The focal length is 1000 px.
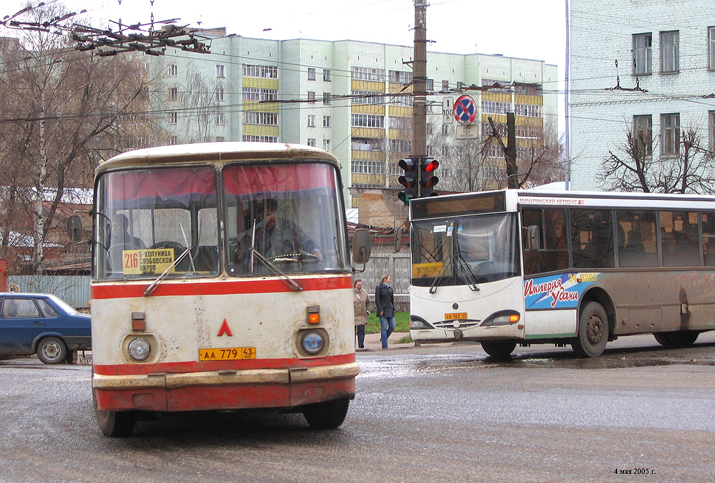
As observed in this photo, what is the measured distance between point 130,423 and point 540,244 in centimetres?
876

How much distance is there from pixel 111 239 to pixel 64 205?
30.5m

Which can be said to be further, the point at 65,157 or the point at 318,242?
the point at 65,157

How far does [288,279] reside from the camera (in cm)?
816

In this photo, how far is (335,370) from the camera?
8.16 metres

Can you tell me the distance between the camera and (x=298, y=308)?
26.8 feet

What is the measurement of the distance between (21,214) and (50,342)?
15.3 m

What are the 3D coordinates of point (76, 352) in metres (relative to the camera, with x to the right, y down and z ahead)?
(-6.14, 2.43, 21.86)

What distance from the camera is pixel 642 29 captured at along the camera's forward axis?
43219mm

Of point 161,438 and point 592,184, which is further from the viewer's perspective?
point 592,184

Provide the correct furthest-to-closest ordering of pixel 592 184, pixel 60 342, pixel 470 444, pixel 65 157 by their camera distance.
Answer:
pixel 592 184, pixel 65 157, pixel 60 342, pixel 470 444

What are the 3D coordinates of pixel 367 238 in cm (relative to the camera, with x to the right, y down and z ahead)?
(9, -3, 919)

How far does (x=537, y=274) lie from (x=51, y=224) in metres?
26.2

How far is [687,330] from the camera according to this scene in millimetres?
18750

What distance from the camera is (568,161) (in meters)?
38.4

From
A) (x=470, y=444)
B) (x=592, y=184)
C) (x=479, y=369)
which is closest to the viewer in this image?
(x=470, y=444)

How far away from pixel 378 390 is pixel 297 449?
4178 mm

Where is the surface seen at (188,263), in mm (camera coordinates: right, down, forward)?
(-1382, 183, 8195)

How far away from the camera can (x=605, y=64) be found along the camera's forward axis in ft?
145

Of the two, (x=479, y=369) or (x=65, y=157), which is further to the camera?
(x=65, y=157)

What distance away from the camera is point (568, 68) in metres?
40.0

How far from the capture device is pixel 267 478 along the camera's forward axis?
22.6 feet

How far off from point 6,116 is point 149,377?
1136 inches
